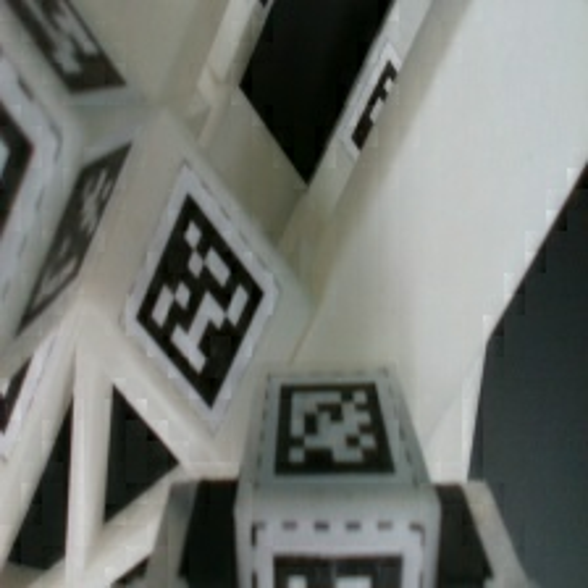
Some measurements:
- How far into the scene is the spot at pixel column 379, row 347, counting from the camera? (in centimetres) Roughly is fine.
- 9 centimetres.
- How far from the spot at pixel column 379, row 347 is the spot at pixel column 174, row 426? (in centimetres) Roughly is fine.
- 5 centimetres.
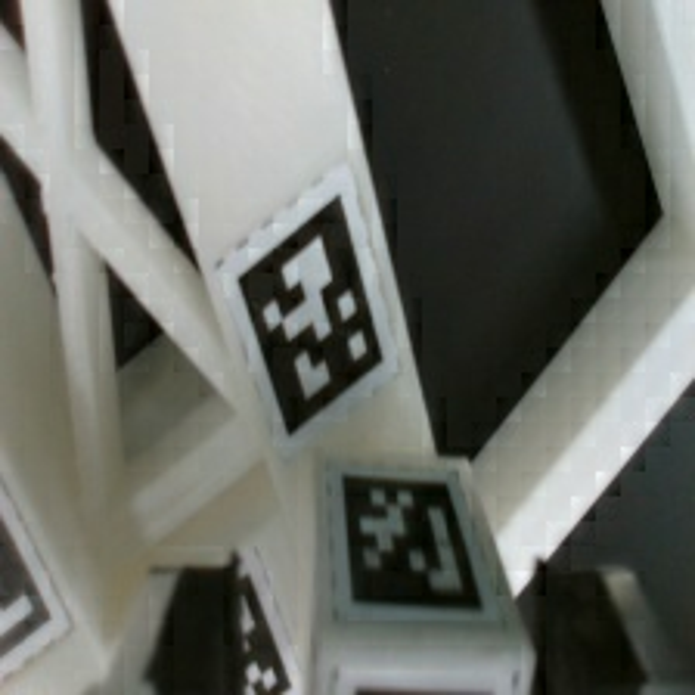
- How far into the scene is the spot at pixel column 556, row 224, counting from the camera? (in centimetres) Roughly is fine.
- 20 centimetres.
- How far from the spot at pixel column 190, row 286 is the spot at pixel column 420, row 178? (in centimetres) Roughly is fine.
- 11 centimetres.
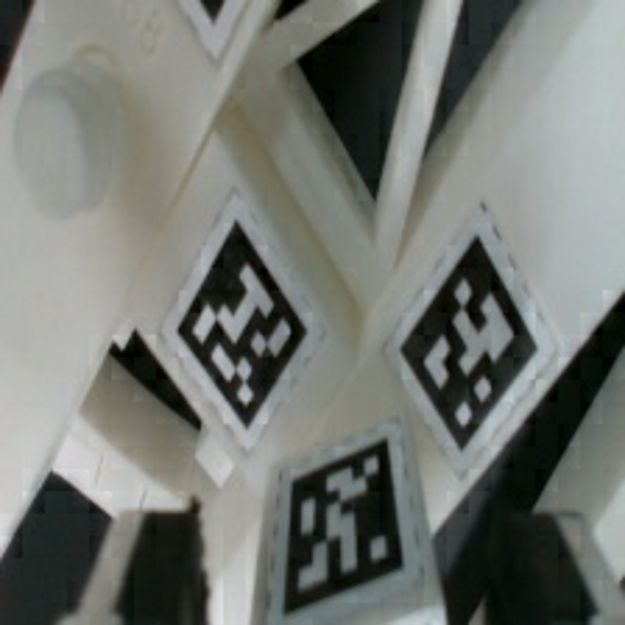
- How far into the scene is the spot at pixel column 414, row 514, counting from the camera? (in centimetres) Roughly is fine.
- 7 centimetres.
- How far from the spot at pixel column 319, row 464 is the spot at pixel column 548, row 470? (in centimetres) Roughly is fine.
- 17 centimetres.
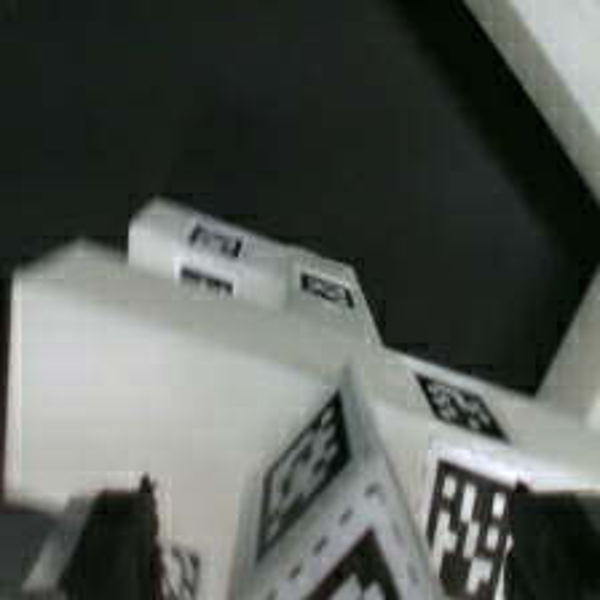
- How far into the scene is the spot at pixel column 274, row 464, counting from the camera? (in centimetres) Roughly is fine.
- 9 centimetres.
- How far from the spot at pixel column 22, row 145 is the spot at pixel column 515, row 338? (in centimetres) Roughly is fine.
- 23 centimetres.
